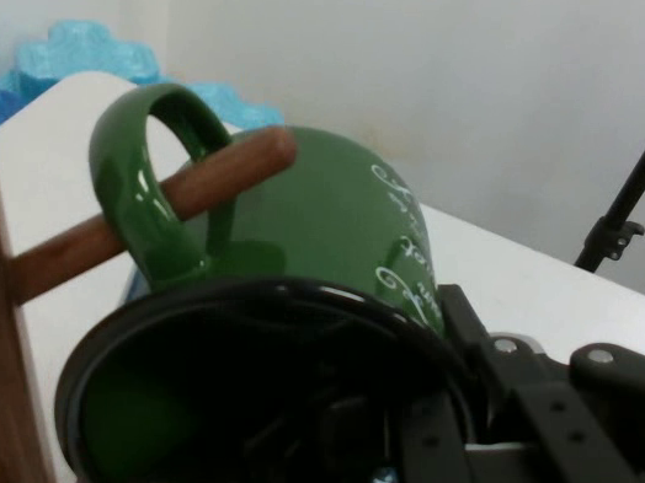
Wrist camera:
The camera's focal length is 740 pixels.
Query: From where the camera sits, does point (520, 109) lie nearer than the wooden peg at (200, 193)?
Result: Nope
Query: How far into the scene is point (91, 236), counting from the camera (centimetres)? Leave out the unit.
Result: 14.2
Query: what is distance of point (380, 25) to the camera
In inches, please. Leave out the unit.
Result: 37.7
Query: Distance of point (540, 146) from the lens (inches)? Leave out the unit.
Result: 39.3
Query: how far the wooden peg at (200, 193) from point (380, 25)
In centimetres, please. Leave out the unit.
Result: 86.1
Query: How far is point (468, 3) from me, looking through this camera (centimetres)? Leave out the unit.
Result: 90.2
